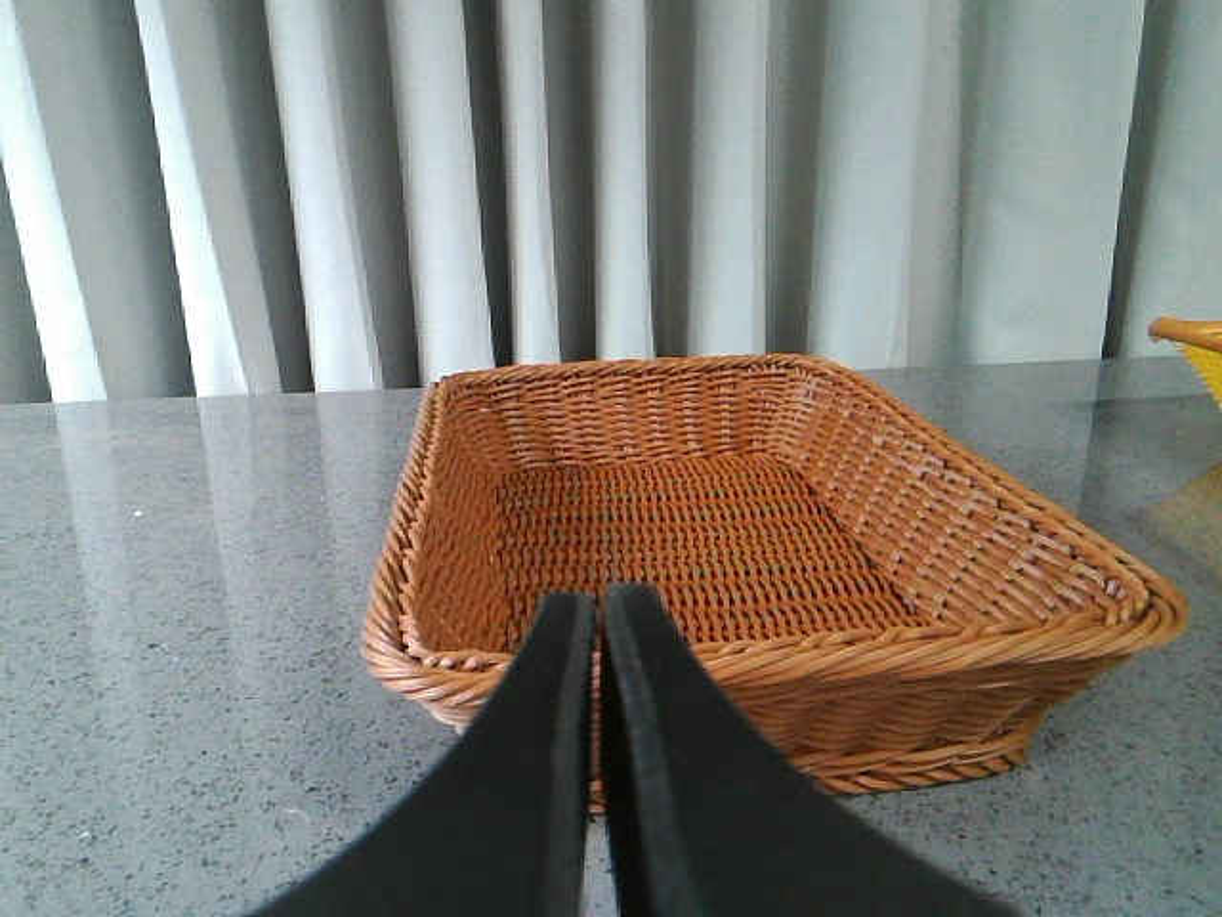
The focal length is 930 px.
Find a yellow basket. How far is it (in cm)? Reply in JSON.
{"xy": [1194, 342], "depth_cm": 57.7}
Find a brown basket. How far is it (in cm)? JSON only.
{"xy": [892, 606], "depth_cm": 38.5}
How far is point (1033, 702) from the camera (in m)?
0.281
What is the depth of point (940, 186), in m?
0.742
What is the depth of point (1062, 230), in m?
0.751
